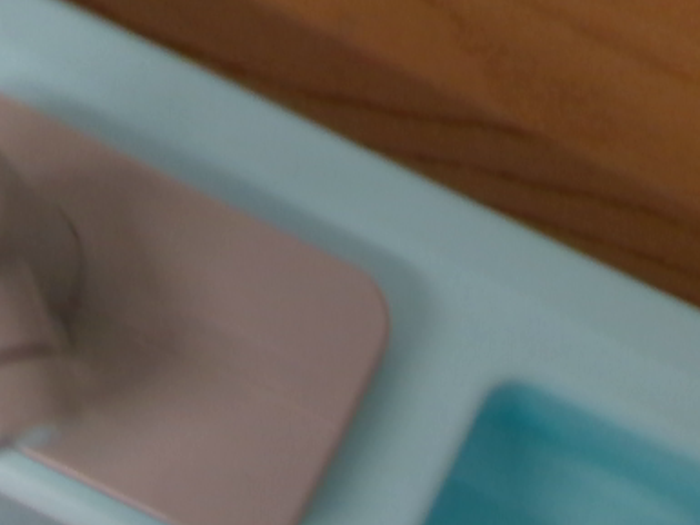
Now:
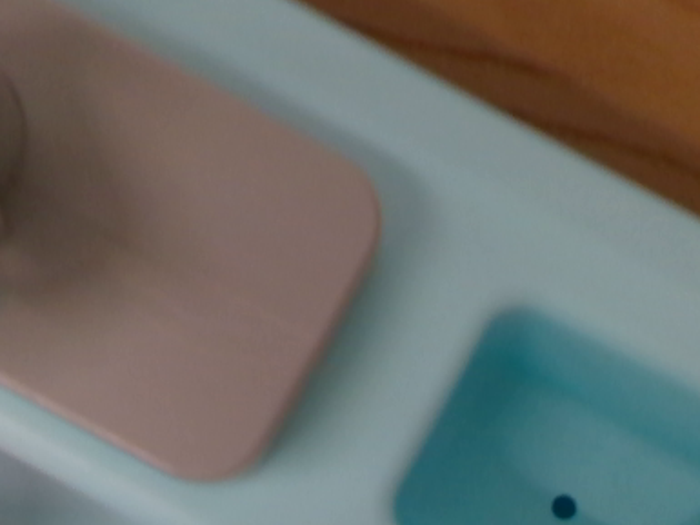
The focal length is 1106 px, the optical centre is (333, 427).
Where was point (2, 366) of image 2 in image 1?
[71, 461]
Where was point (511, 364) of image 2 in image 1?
[508, 420]
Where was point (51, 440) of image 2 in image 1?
[112, 519]
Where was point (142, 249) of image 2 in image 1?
[186, 355]
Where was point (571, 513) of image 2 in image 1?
out of view
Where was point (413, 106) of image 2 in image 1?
[412, 209]
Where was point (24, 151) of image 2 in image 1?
[82, 277]
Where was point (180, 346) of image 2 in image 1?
[222, 436]
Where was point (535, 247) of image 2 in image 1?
[523, 329]
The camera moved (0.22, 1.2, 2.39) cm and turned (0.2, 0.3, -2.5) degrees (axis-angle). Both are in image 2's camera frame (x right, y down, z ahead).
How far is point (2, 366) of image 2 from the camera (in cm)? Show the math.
Same point in image 1: (71, 461)
Lens distortion: small
Without the rotation = (71, 461) rotated by (-0.2, -0.3, 2.5) degrees = (64, 453)
Disparity in y = 453 - 366 = 87 px
Pixels from centre = 453 - 427 = 26 px
Depth = (focal length * move down - pixels from centre * move ahead) / disparity = (1106 * 1.2 - 26 * 2.39) / 87 = (1327.2 - 62.14) / 87 = 1265.06 / 87 = 14.5 cm
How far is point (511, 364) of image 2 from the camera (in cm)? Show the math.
Same point in image 1: (508, 420)
Lens distortion: small
Without the rotation = (508, 420) rotated by (-0.2, -0.3, 2.5) degrees = (502, 431)
Disparity in y = 431 - 364 = 67 px
Pixels from centre = 431 - 427 = 4 px
Depth = (focal length * move down - pixels from centre * move ahead) / disparity = (1106 * 1.2 - 4 * 2.39) / 67 = (1327.2 - 9.56) / 67 = 1317.64 / 67 = 19.7 cm
